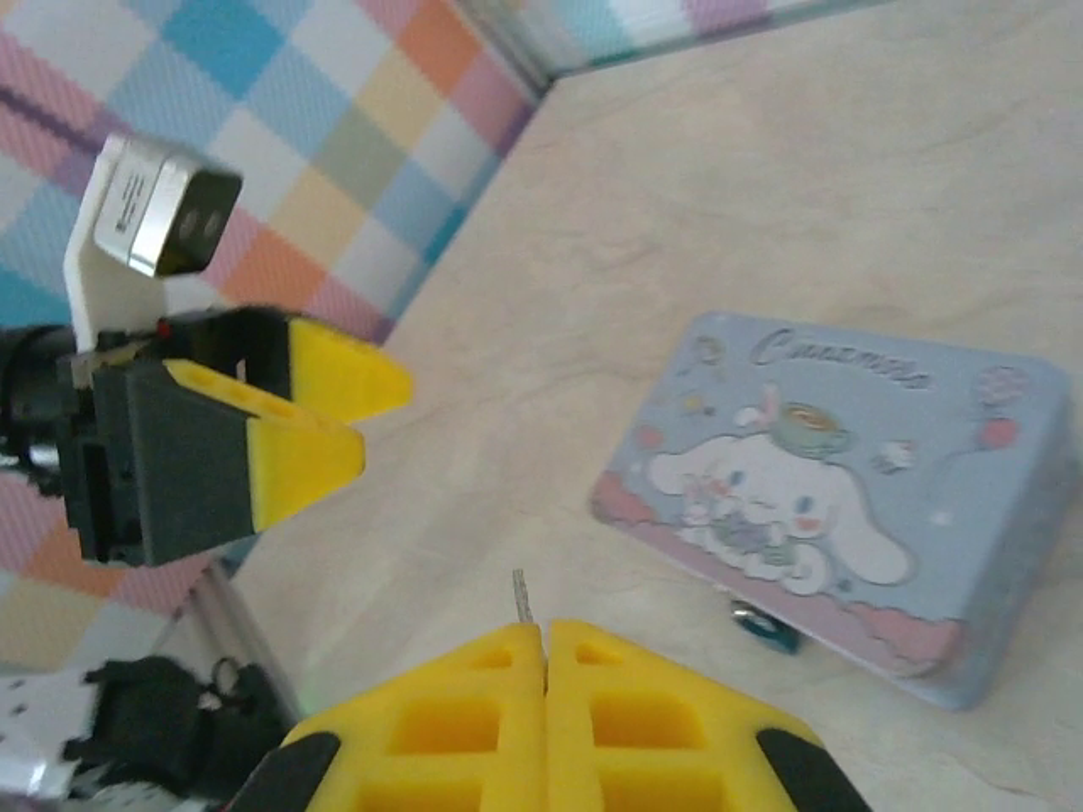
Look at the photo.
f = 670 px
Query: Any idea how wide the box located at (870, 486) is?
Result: 0.127 m
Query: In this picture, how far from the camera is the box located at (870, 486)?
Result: 0.260 m
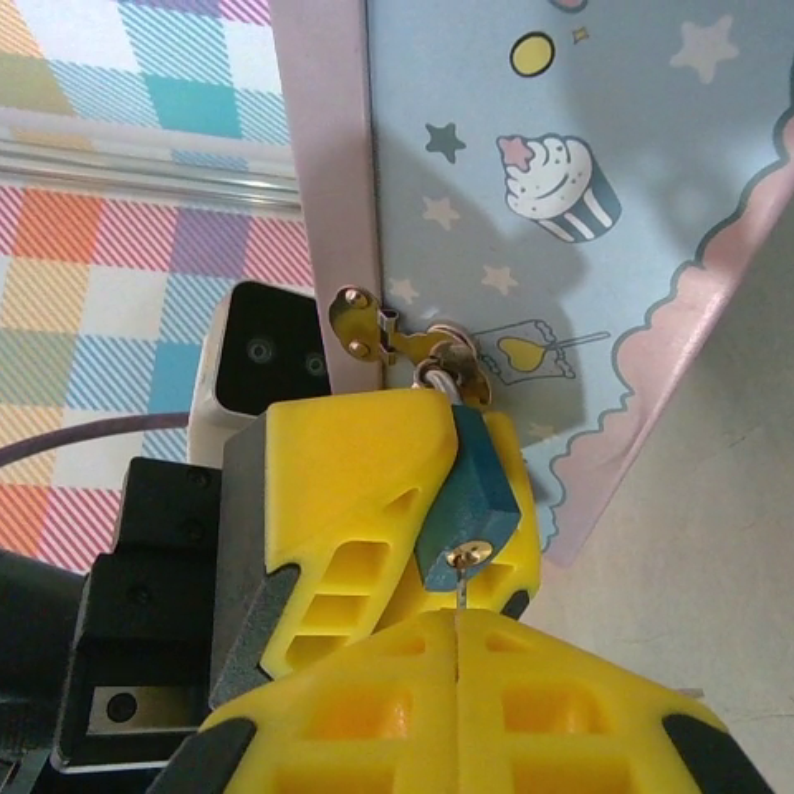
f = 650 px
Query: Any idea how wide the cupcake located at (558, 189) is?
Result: 0.015 m
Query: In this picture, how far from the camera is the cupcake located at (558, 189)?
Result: 0.095 m
